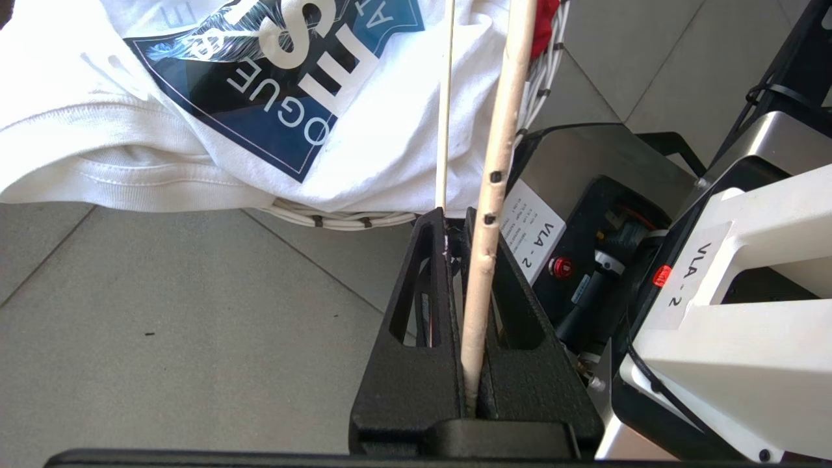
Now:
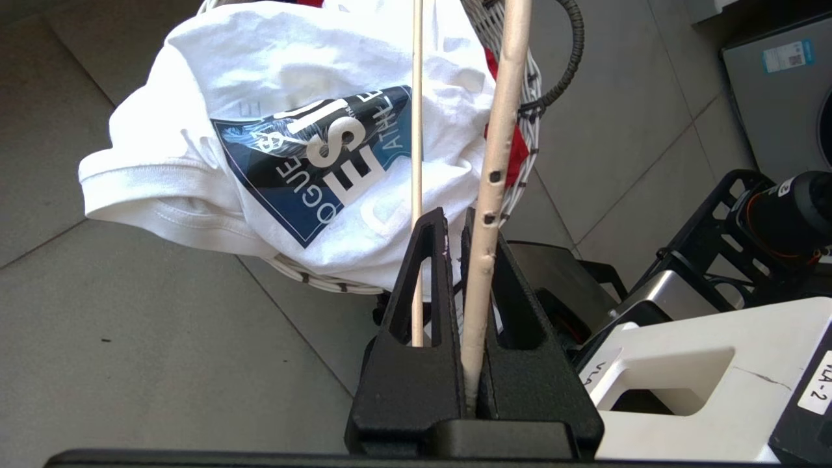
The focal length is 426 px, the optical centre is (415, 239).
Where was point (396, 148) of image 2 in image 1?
[386, 22]
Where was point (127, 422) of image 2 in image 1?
[197, 406]
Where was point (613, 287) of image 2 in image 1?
[682, 158]
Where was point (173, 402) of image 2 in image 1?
[235, 379]
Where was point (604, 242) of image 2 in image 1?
[657, 112]
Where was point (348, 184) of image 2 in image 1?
[335, 87]
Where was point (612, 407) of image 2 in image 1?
[724, 296]
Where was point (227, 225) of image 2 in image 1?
[195, 175]
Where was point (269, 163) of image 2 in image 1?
[215, 75]
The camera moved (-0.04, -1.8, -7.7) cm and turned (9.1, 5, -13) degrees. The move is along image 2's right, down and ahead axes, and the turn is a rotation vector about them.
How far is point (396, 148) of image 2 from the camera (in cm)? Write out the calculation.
In image 1: (386, 22)
Lens distortion: small
Without the rotation = (386, 22) rotated by (-9.1, -5, 13) degrees = (391, 95)
Shift in y = 95 - 148 = -53 px
Pixels from centre = 95 - 239 = -144 px
Depth = (focal length * move down - pixels from centre * move ahead) / shift = (426 * (-1.8) - (-144) * (-7.7)) / (-53) = (-766.8 - 1108.8) / (-53) = -1875.6 / (-53) = 35.4 cm
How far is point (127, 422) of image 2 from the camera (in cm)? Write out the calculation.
In image 1: (197, 406)
Lens distortion: small
Without the rotation = (197, 406) rotated by (-9.1, -5, 13) degrees = (84, 435)
Shift in x = 84 - 127 = -43 px
Pixels from centre = 84 - 415 = -331 px
Depth = (focal length * move right - pixels from centre * move ahead) / shift = (426 * (-0.04) - (-331) * (-7.7)) / (-43) = (-17.04 - 2548.7) / (-43) = -2565.74 / (-43) = 59.7 cm
